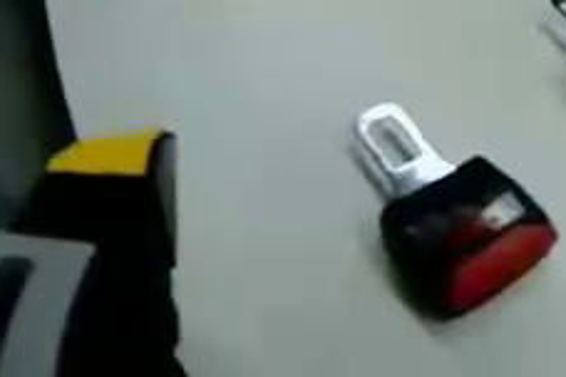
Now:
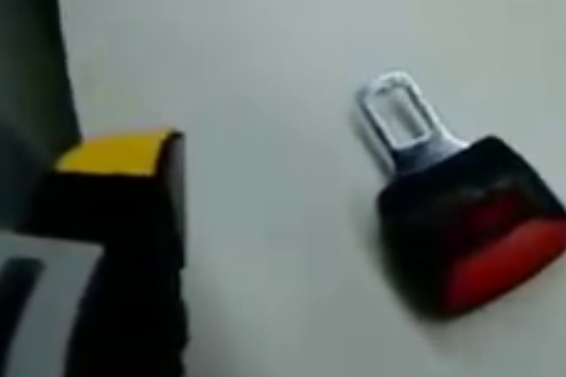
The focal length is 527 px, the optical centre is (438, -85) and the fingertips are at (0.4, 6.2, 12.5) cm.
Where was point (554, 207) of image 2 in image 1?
[538, 216]
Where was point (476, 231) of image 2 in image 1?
[470, 239]
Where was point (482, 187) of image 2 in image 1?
[473, 201]
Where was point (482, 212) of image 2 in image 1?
[474, 222]
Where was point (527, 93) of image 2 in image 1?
[500, 118]
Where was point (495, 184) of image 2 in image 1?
[484, 198]
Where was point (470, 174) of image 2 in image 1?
[461, 191]
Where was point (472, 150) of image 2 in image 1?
[461, 169]
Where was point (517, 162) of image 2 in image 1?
[502, 177]
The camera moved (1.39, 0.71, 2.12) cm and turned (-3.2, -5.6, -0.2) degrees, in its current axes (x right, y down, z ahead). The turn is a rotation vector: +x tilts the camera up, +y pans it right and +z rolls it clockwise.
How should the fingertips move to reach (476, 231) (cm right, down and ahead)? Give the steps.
In image 1: (470, 239)
Lens distortion: noticeable, but triangulation still works here
With the camera's turn undone = (470, 239) rotated by (3.2, 5.6, 0.2) degrees = (519, 203)
Disparity in x = 519 - 476 = 43 px
Pixels from centre = 519 - 438 = 81 px
Depth = (focal length × move right - pixels from centre × move ahead) / disparity = (527 × 1.39 - 81 × 2.12) / 43 = (732.53 - 171.72) / 43 = 560.81 / 43 = 13.0 cm
Right of the camera ≈ 1.1 cm
Down from the camera ≈ 9.0 cm
Offset = (right, down, depth) - fingertips = (1.1, 9.0, 13.0) - (0.4, 6.2, 12.5) = (0.7, 2.8, 0.5) cm
Would the fingertips close on that exact spot? no
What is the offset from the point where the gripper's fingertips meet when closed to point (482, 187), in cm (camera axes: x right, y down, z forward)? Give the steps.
In image 1: (473, 201)
Lens distortion: noticeable, but triangulation still works here
With the camera's turn undone = (473, 201) rotated by (3.2, 5.6, 0.2) degrees = (523, 167)
Disparity in x = 523 - 482 = 41 px
Pixels from centre = 523 - 438 = 85 px
Depth = (focal length × move right - pixels from centre × move ahead) / disparity = (527 × 1.39 - 85 × 2.12) / 41 = (732.53 - 180.2) / 41 = 552.33 / 41 = 13.5 cm
Right of the camera ≈ 1.3 cm
Down from the camera ≈ 7.7 cm
Offset = (right, down, depth) - fingertips = (1.3, 7.7, 13.5) - (0.4, 6.2, 12.5) = (0.9, 1.5, 1.0) cm
Would the fingertips close on that exact spot? maybe
